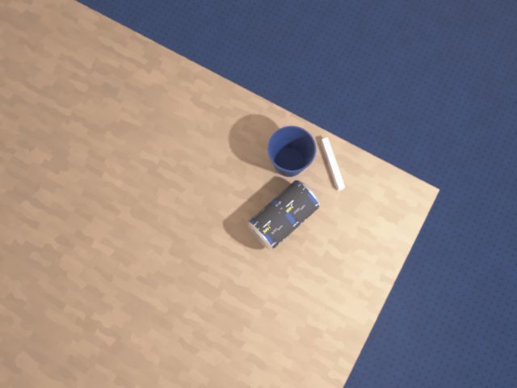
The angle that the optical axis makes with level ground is 77 degrees.
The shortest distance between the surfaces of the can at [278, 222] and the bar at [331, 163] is 0.051 m.
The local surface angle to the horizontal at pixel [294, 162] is 0 degrees.
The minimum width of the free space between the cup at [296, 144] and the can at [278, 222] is 0.011 m.
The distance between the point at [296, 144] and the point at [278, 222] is 0.166 m.
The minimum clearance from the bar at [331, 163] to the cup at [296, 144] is 0.037 m.
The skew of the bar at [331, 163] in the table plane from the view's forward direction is 18 degrees.
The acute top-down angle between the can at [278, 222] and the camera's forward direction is 47 degrees.
